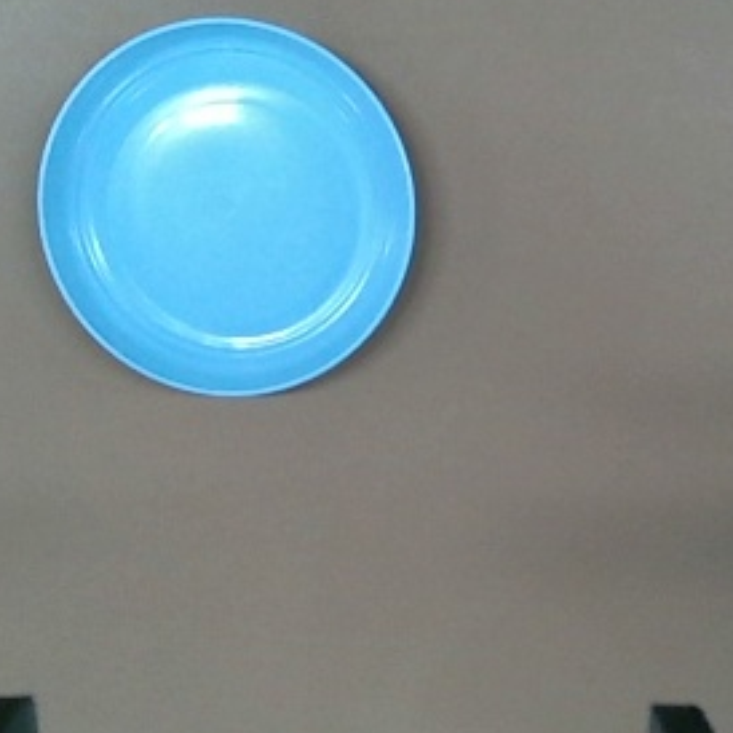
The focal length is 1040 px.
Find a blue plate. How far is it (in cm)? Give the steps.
Pixel: (228, 185)
Opposite edges: (38, 207), (413, 207)
Apparent size = 413 - 38 = 375 px
Real size: about 19.9 cm
Depth = focal length * real size / apparent size = 1040 * 19.9 / 375 = 55.2 cm
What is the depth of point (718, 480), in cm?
60.3
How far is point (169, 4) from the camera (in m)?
0.548
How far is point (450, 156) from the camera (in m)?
0.565
